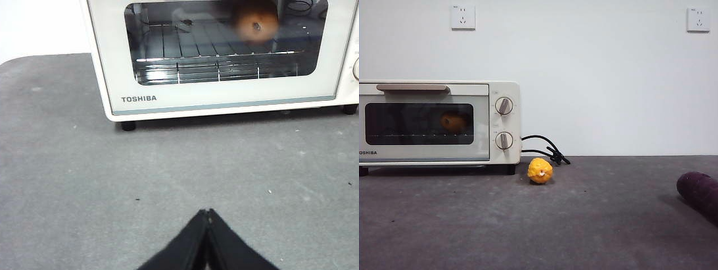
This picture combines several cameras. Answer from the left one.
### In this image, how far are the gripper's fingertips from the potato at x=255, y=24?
Roughly 284 millimeters.

